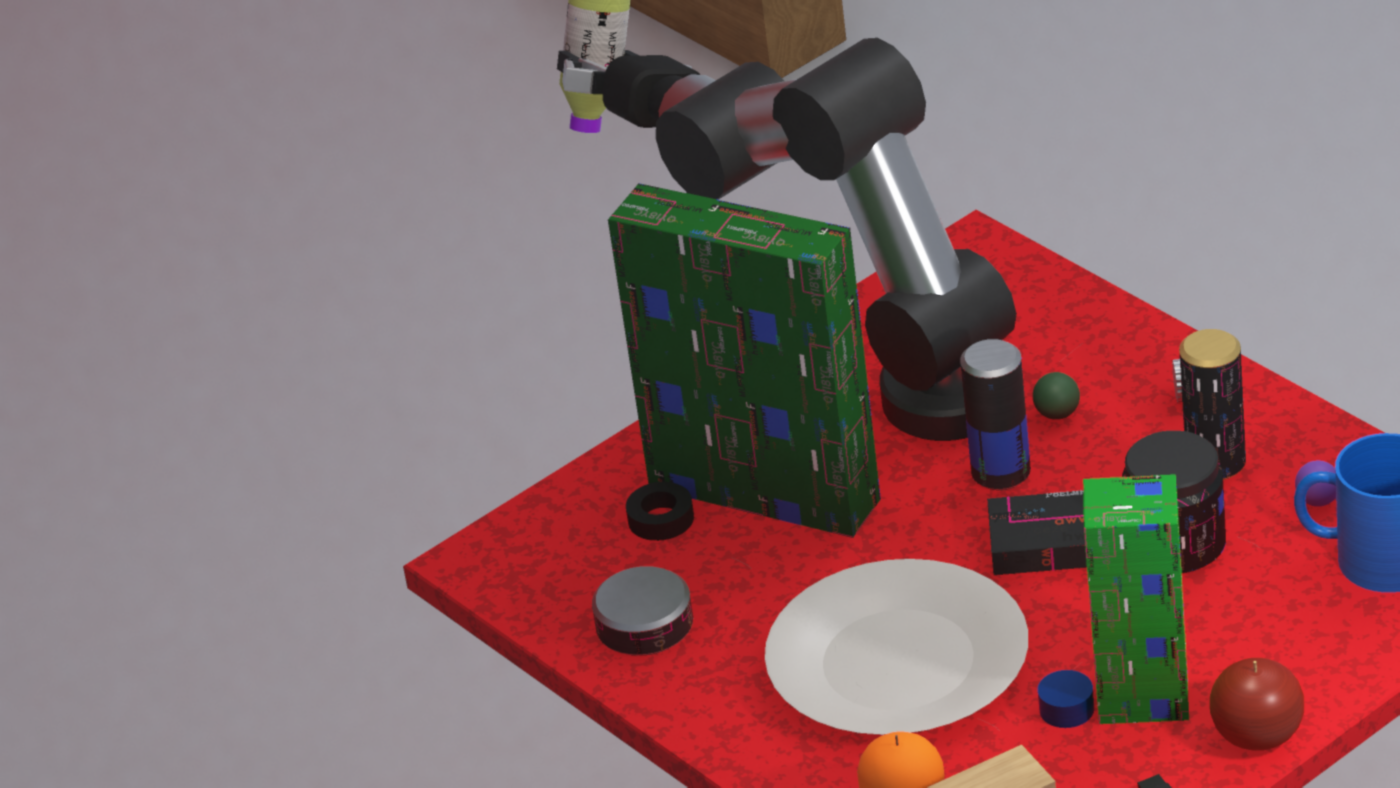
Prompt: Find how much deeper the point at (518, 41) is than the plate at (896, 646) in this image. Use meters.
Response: 2.04 m

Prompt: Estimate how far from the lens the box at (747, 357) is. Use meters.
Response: 3.80 m

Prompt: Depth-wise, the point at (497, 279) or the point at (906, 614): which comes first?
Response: the point at (906, 614)

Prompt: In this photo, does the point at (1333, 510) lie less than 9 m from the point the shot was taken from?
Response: yes

